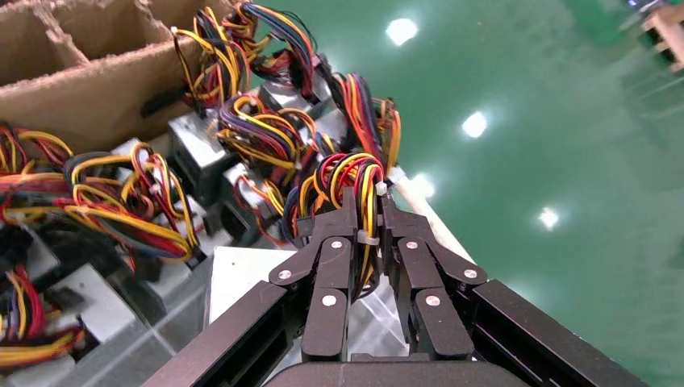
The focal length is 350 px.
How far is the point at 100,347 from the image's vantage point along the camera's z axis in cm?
29.7

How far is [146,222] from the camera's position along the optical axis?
280 mm

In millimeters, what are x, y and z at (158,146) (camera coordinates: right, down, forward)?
(-224, -61, 421)

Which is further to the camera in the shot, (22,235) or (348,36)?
(348,36)

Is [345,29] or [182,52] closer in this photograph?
[182,52]

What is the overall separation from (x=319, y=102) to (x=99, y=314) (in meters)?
0.33

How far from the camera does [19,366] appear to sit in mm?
268

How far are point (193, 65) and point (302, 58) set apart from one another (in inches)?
4.82

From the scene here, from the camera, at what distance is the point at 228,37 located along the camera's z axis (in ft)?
1.16

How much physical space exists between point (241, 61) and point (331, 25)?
609 millimetres

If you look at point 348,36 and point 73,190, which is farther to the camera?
point 348,36

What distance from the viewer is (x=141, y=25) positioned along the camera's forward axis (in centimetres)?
40.7

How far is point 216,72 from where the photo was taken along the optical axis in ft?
1.21

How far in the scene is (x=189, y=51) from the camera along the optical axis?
1.255 feet

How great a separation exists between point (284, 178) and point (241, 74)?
0.12 metres

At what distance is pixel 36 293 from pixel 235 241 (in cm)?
18.4

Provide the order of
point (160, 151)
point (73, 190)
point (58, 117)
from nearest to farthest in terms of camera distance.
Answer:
point (73, 190)
point (58, 117)
point (160, 151)

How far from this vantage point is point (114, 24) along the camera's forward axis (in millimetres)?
399

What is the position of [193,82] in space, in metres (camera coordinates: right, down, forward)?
(-0.170, -0.130, 0.396)

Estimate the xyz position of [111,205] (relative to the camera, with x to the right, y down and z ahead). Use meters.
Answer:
(-0.176, 0.006, 0.264)

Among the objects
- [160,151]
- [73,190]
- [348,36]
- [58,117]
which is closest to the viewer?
[73,190]

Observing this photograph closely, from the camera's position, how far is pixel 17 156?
0.30 m
